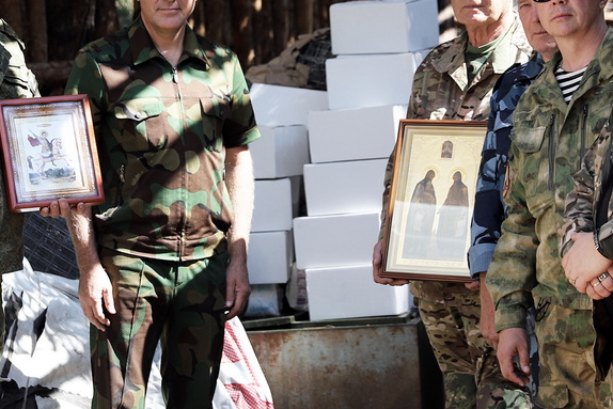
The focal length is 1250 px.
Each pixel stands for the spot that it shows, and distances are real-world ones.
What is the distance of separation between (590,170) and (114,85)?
1876 mm

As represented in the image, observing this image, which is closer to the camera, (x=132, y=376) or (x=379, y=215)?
(x=132, y=376)

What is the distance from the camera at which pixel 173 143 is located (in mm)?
4801

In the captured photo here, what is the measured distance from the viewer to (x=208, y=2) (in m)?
9.83

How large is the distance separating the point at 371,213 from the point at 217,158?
5.24 feet

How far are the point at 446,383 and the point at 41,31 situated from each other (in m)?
4.14

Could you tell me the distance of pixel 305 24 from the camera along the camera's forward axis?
9905mm

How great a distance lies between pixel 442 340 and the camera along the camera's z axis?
4.78 m

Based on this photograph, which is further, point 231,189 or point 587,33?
point 231,189

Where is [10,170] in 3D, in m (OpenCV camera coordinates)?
(-1.06, -0.12, 4.39)

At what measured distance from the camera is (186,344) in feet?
15.9

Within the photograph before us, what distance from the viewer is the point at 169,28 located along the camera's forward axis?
15.8 ft

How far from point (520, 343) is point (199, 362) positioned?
1.35m

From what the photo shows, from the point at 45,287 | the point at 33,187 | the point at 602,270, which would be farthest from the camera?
the point at 45,287

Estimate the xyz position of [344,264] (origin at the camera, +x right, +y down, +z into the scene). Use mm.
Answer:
(192, 306, 6423)

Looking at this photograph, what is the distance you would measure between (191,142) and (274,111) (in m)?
2.03

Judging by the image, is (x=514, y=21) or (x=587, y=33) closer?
(x=587, y=33)

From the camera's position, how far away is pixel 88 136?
4.58 m

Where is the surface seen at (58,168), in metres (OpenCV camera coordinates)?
(-0.90, -0.13, 4.49)

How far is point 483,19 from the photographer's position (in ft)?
15.8

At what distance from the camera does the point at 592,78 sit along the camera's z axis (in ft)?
13.1

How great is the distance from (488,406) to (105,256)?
154cm

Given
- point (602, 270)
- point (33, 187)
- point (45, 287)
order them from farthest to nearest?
point (45, 287) > point (33, 187) > point (602, 270)
